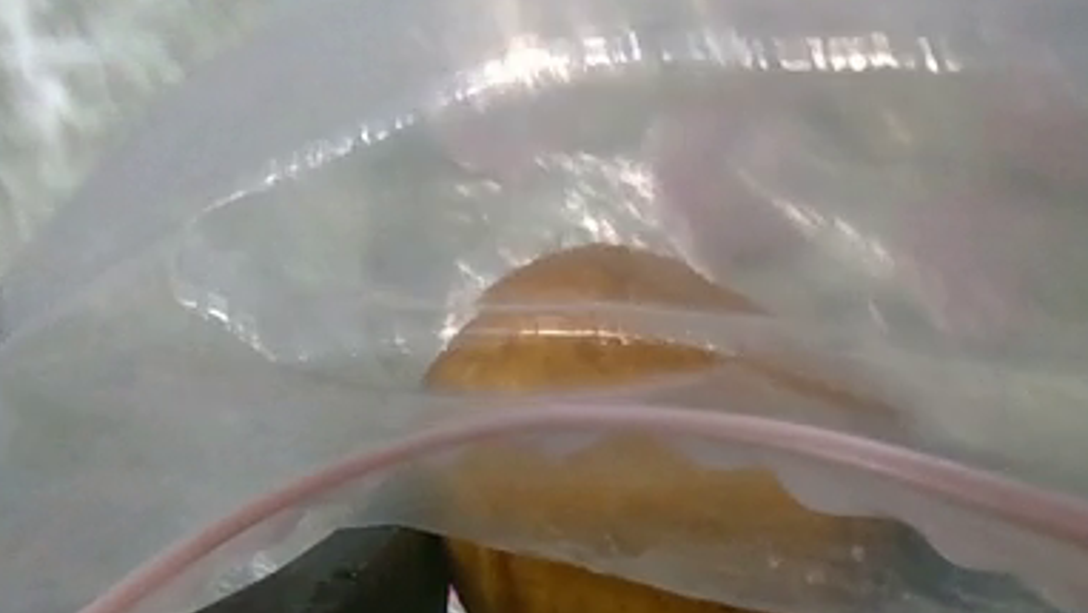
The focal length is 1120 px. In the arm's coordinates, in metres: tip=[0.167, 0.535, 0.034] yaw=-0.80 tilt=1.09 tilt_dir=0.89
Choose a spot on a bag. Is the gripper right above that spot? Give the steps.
Bag: pixel (1075, 323)
Where the gripper would land: (668, 512)
Error right in the image ~ 0.054 m
Error up in the image ~ 0.026 m
Image right, in the arm's axes = (cos(yaw), sin(yaw)) = (cos(-0.80), sin(-0.80)) = (0.697, -0.717)
Image up, in the arm's axes = (-sin(yaw), cos(yaw)) = (0.717, 0.697)
Move = error right * image right + error up * image up = 0.054 * (0.697, -0.717) + 0.026 * (0.717, 0.697) = (0.056, -0.021) m
Goal = tip + move = (0.167, 0.535) + (0.056, -0.021) = (0.223, 0.514) m
Distance to move = sqrt(0.056**2 + (-0.021)**2) = 0.060 m
Lined up (within 0.02 m)? 0.060 >= 0.02, so no
